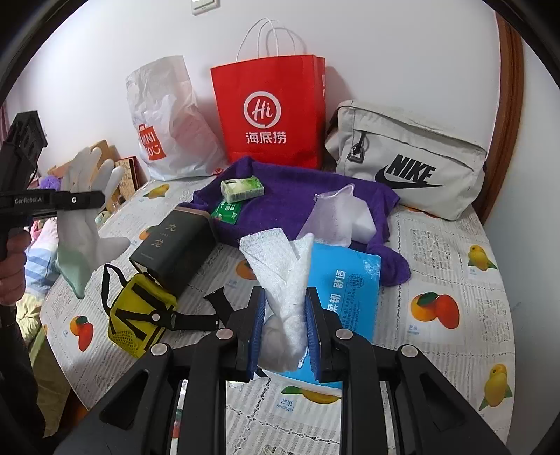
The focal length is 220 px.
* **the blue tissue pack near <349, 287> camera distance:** 201 millimeters
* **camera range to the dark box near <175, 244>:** 255 millimeters
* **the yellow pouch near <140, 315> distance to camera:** 206 millimeters
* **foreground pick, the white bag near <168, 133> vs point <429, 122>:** Point <429, 122>
